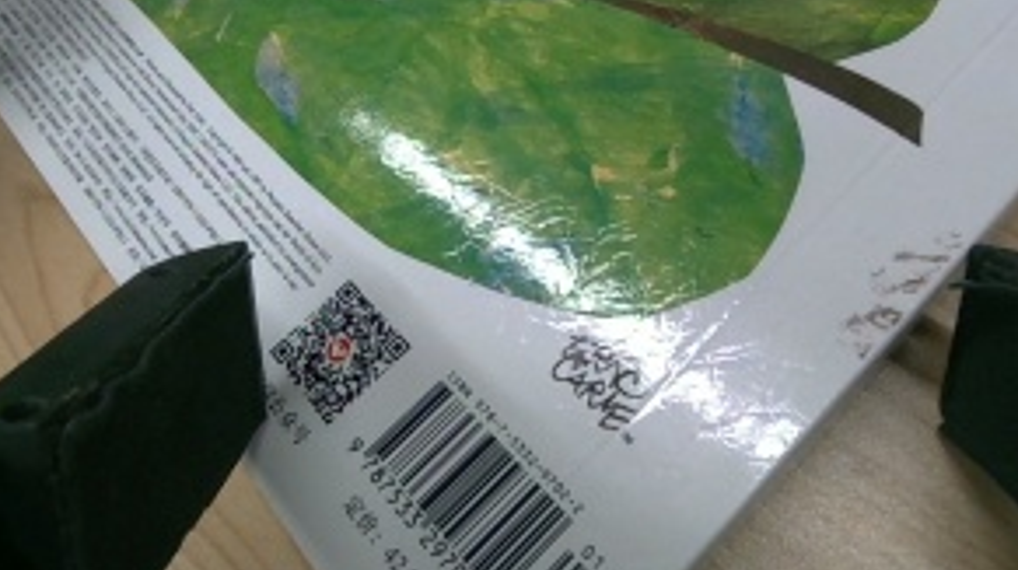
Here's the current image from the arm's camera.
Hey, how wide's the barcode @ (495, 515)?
Close to 1.0 centimetres.

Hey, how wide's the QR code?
Close to 1.2 centimetres.

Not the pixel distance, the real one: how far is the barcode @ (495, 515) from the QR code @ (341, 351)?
Roughly 2.8 centimetres in a straight line.

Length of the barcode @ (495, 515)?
I'd say 2.1 centimetres.

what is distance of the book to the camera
It's roughly 10.1 centimetres from the lens.

